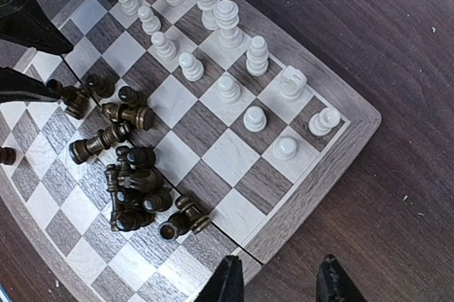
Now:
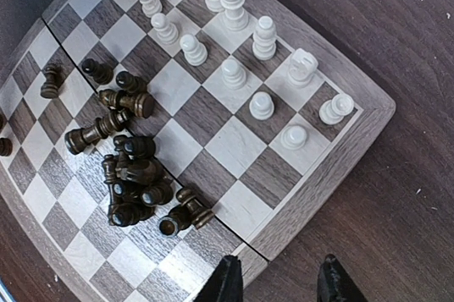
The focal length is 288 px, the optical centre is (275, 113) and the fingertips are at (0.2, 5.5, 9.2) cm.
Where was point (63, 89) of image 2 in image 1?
[67, 101]
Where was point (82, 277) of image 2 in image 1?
[84, 281]
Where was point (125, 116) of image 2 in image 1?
[127, 128]
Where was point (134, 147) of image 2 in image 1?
[136, 157]
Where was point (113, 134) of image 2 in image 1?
[115, 145]
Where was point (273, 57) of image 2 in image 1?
[265, 73]
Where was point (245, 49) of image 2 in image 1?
[239, 65]
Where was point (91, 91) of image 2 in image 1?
[94, 104]
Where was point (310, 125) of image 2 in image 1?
[300, 137]
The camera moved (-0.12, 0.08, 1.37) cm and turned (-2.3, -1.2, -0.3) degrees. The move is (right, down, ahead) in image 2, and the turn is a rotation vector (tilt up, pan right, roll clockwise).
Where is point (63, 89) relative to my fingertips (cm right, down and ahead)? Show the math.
Same point in image 1: (67, 101)
Lens distortion: large, but it has little effect on this depth
Without the rotation = (67, 101) rotated by (2.3, 1.2, 0.3) degrees = (76, 89)
Disparity in x = 76 - 63 = 13 px
Pixels from centre = 76 - 275 = -199 px
Depth = (focal length × move right - pixels from centre × move ahead) / disparity = (288 × (-0.12) - (-199) × 1.37) / 13 = (-34.56 - (-272.63)) / 13 = 238.07 / 13 = 18.3 cm
Right of the camera ≈ -16.6 cm
Down from the camera ≈ -1.9 cm
Offset = (right, down, depth) - fingertips = (-16.6, -1.9, 18.3) - (0.2, 5.5, 9.2) = (-16.8, -7.4, 9.1) cm
Is that point where the fingertips would close? no
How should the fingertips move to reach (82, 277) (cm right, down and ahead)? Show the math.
Same point in image 1: (84, 281)
Lens distortion: too large to triangulate
Depth ≈ 16.4 cm
Right of the camera ≈ -15.0 cm
Down from the camera ≈ 12.7 cm
Offset = (right, down, depth) - fingertips = (-15.0, 12.7, 16.4) - (0.2, 5.5, 9.2) = (-15.2, 7.2, 7.2) cm
Is that point where the fingertips would close? no
